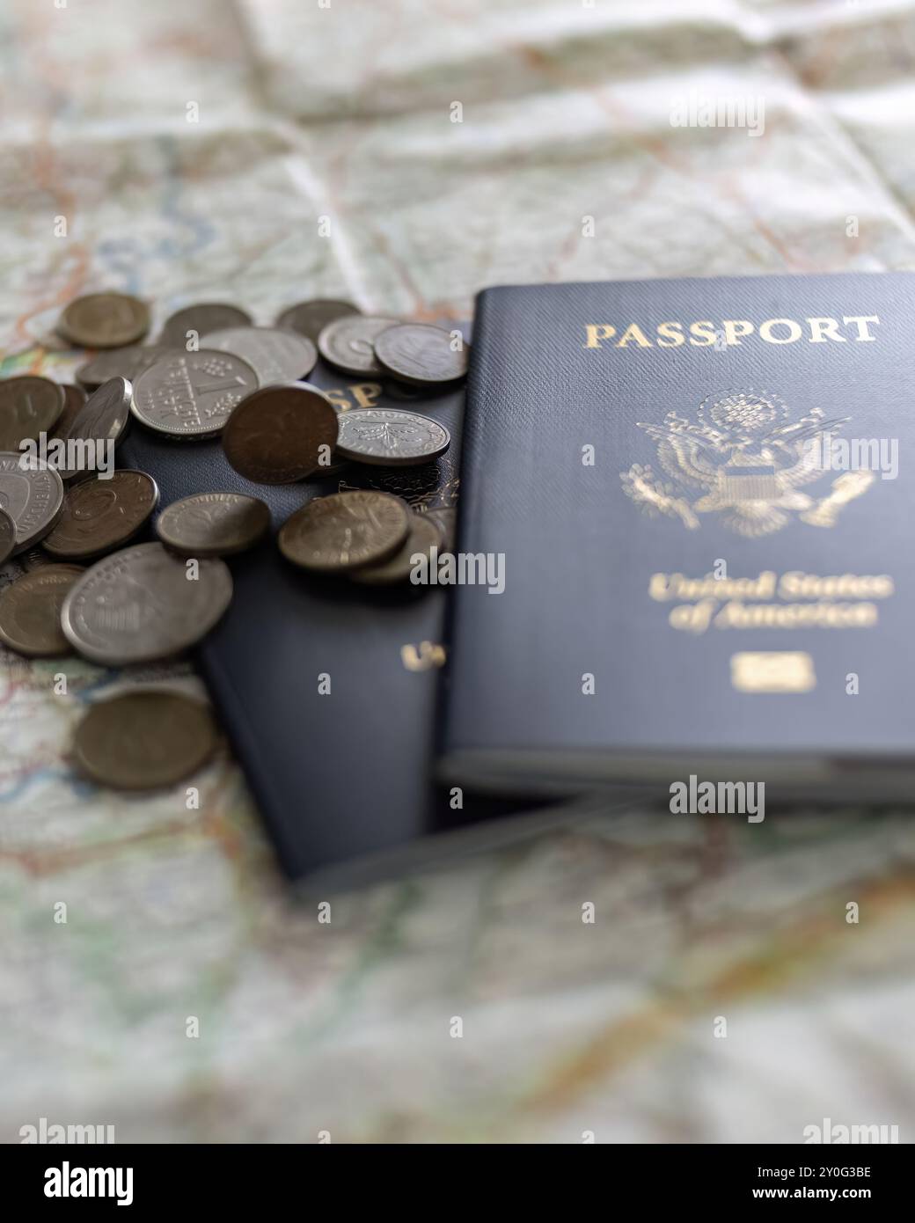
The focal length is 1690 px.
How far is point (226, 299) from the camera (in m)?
0.415
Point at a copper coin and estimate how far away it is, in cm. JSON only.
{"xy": [143, 740], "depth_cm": 30.2}
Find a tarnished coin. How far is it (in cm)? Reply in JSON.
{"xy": [144, 605], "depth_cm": 31.4}
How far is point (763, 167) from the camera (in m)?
0.444
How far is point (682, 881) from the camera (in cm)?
28.1
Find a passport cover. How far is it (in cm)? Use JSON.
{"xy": [348, 637], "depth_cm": 30.3}
